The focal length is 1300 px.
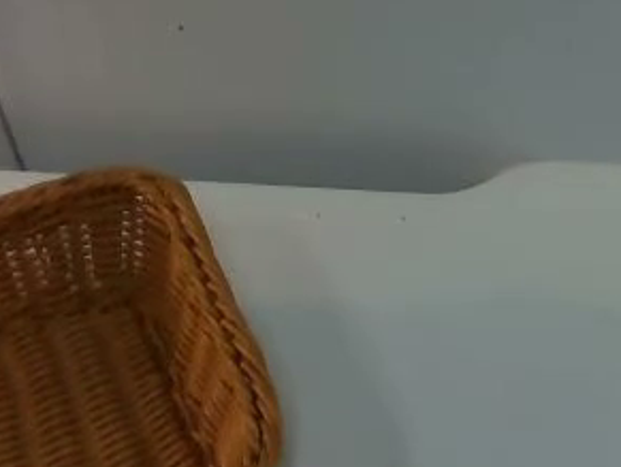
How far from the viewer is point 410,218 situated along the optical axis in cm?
67.1

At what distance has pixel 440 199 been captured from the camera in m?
0.680

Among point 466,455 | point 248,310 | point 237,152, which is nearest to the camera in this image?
point 466,455

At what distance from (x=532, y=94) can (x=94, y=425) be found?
0.893 ft

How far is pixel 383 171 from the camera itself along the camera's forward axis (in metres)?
0.726

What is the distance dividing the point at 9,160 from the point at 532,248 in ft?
1.019

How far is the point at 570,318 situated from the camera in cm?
61.5

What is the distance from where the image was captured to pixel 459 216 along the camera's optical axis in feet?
2.197

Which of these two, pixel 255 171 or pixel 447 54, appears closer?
pixel 447 54

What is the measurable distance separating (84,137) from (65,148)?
0.62 inches

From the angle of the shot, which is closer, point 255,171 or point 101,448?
point 101,448

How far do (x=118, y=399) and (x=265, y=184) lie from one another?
0.193 m

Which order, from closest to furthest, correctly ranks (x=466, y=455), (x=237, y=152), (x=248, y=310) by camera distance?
(x=466, y=455), (x=248, y=310), (x=237, y=152)

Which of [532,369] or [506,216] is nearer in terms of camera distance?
[532,369]

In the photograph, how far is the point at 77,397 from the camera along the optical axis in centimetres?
59.8

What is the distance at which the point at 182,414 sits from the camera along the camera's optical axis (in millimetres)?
583

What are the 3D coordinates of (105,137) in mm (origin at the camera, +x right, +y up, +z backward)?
(-113, 53, -745)

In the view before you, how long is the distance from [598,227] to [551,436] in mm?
135

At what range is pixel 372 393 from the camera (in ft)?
1.948

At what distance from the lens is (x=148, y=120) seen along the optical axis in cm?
72.8

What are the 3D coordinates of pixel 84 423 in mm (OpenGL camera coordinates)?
(-99, -84, -587)

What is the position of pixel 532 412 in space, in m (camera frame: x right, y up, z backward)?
(0.100, -0.081, -0.578)

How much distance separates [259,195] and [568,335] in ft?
0.608
